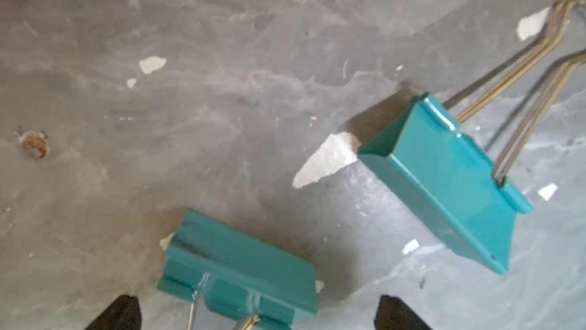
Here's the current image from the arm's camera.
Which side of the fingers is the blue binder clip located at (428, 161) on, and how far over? Right by 5.2 cm
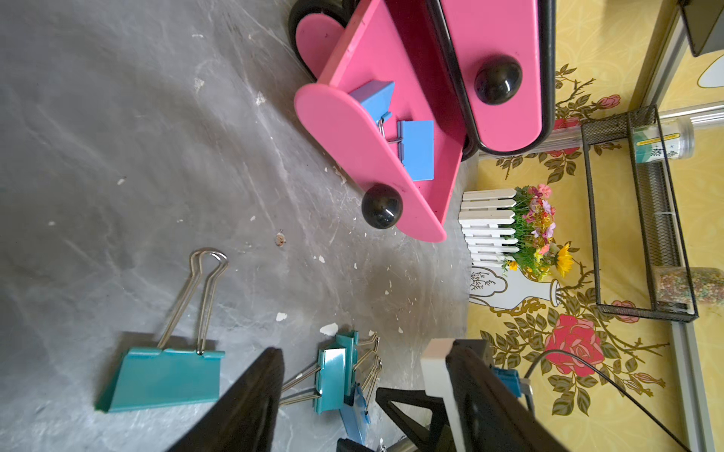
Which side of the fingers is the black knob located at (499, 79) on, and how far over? Right by 9.4 cm
